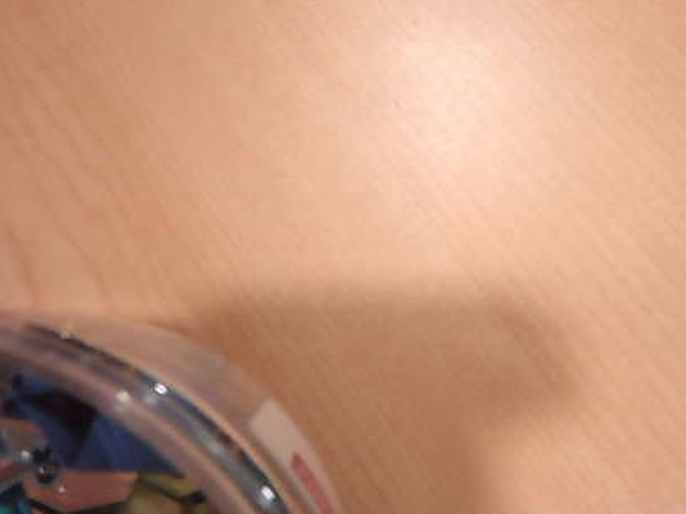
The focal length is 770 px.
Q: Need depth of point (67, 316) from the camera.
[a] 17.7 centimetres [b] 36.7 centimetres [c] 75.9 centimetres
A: a
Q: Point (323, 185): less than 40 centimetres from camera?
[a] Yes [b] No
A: a
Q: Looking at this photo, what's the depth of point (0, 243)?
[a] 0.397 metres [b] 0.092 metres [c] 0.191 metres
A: c
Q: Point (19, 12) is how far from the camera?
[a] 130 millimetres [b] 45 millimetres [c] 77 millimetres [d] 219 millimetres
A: d
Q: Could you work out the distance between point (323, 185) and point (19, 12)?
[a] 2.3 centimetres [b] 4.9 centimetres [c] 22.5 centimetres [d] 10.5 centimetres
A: d
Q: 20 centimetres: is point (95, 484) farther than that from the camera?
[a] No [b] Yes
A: a
